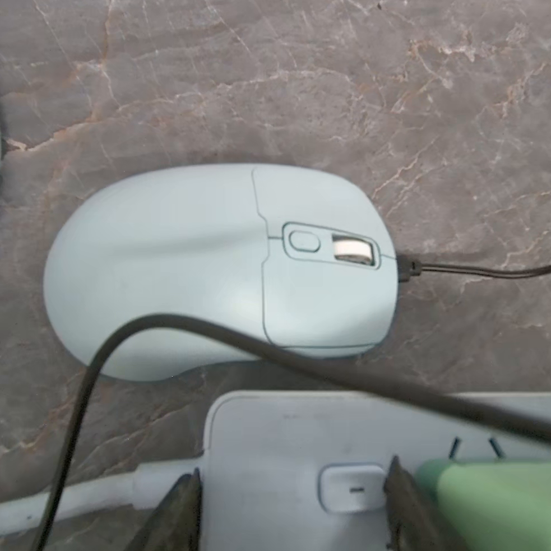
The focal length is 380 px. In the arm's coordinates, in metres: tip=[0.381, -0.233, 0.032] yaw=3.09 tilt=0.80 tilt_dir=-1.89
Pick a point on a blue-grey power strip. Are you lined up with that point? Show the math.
Blue-grey power strip: at (269, 517)
Going straight down, the gripper lands at: (292, 487)
Gap right in the picture ≈ -0.007 m
Gap up in the picture ≈ -0.004 m
Picture right, in the arm's axes = (cos(yaw), sin(yaw)) = (cos(3.09), sin(3.09)) = (-0.999, 0.052)
Picture up, in the arm's axes = (-sin(yaw), cos(yaw)) = (-0.052, -0.999)
Move = gap right × picture right + gap up × picture up = -0.007 × (-0.999, 0.052) + (-0.004) × (-0.052, -0.999) = (0.007, 0.004) m
New position = tip + move = (0.381, -0.233) + (0.007, 0.004) = (0.388, -0.229) m
Distance to move = √(0.007² + 0.004²) = 0.008 m
Lined up (within 0.02 m)? 0.008 < 0.02, so yes
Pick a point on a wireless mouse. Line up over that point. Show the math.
Wireless mouse: at (216, 267)
Going straight down, the gripper lands at: (292, 487)
Gap right in the picture ≈ -0.023 m
Gap up in the picture ≈ 0.051 m
Picture right, in the arm's axes = (cos(yaw), sin(yaw)) = (cos(3.09), sin(3.09)) = (-0.999, 0.052)
Picture up, in the arm's axes = (-sin(yaw), cos(yaw)) = (-0.052, -0.999)
Move = gap right × picture right + gap up × picture up = -0.023 × (-0.999, 0.052) + 0.051 × (-0.052, -0.999) = (0.020, -0.052) m
New position = tip + move = (0.381, -0.233) + (0.020, -0.052) = (0.401, -0.285) m
Distance to move = √(0.020² + (-0.052)²) = 0.056 m
Lined up to begin with (within 0.02 m)? 0.056 ≥ 0.02, so no
